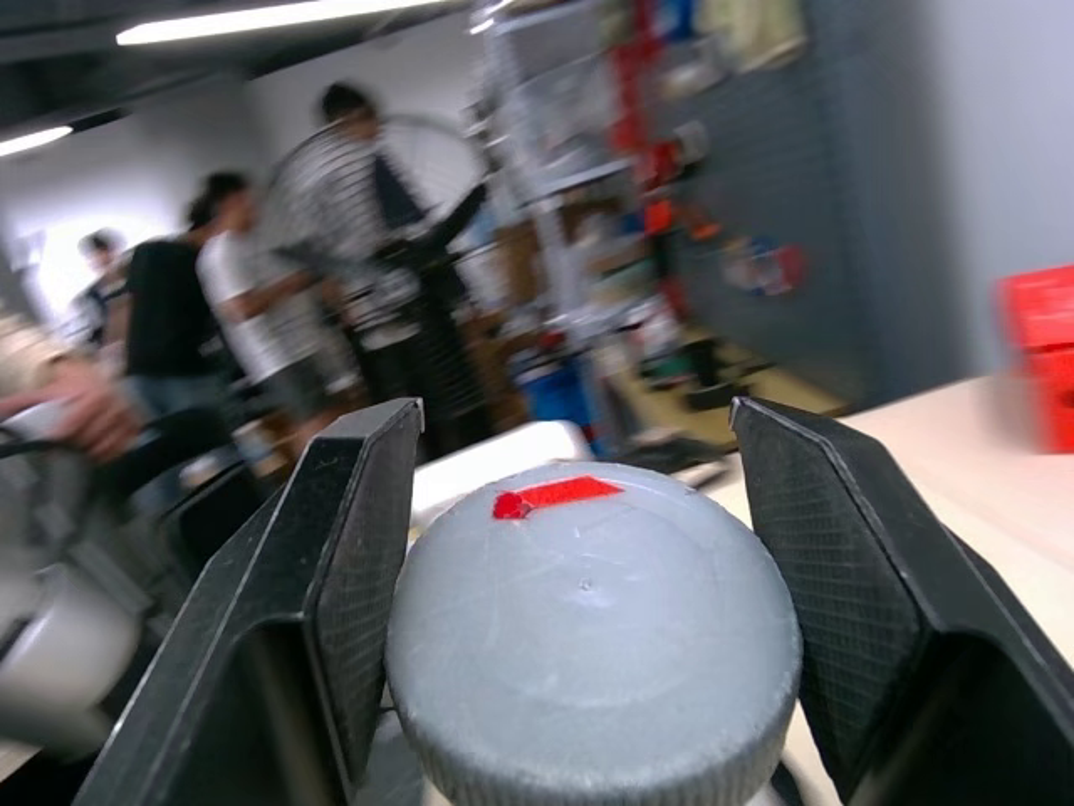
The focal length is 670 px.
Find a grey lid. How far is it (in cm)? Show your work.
Location: (598, 650)
Edge pixels: (390, 634), (797, 634)
Size in the image = 797 − 390 = 407 px
Actual size ≈ 4.4 cm
Depth = focal length × actual size ÷ size in the image = 670 × 4.4 ÷ 407 = 7.2 cm
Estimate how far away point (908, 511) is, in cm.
6.7
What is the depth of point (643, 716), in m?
0.07
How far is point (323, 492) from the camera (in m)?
0.07
